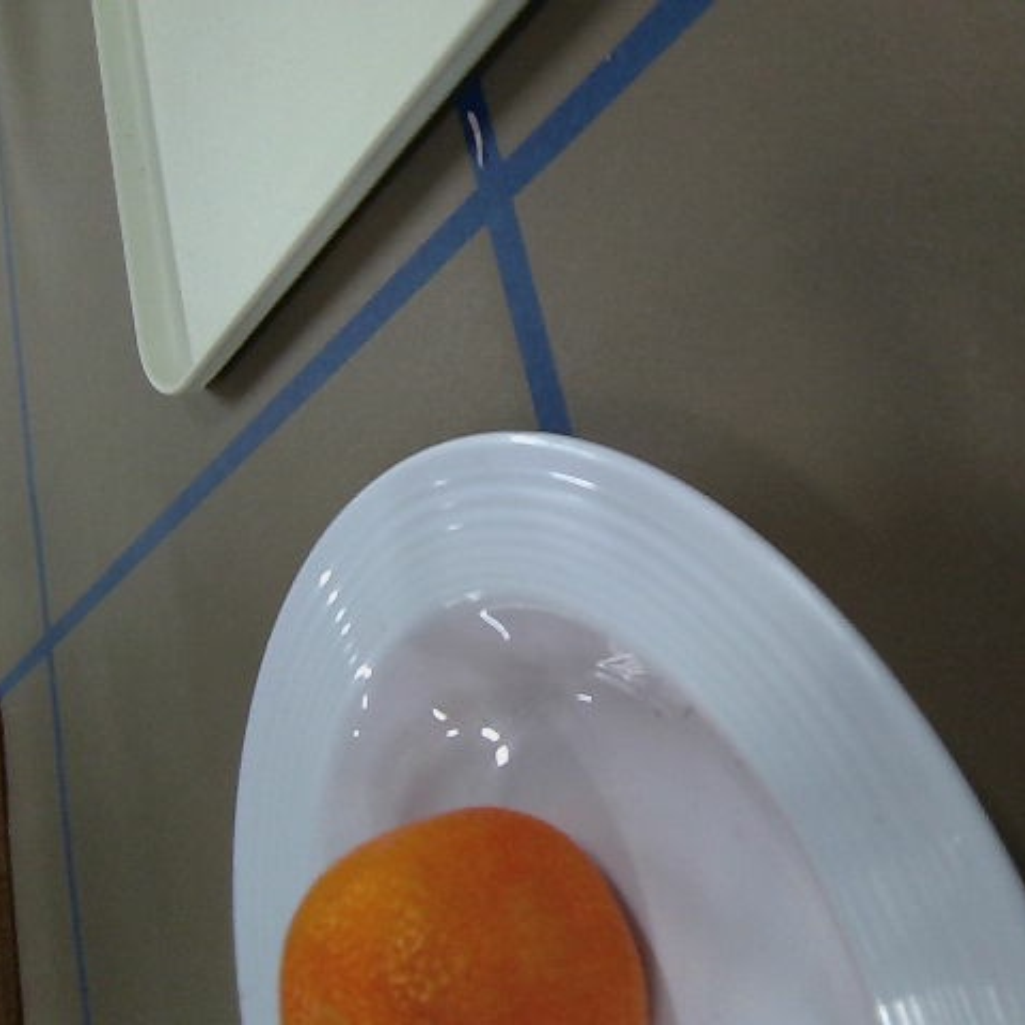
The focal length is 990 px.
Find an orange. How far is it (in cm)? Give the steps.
Pixel: (464, 917)
Opposite edges: (295, 916), (622, 916)
Apparent size = 622 - 295 = 327 px
Real size ~ 6.0 cm
Depth = focal length * real size / apparent size = 990 * 6.0 / 327 = 18.2 cm
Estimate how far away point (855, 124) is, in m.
0.167
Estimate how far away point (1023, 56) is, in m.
0.147
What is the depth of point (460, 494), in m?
0.190
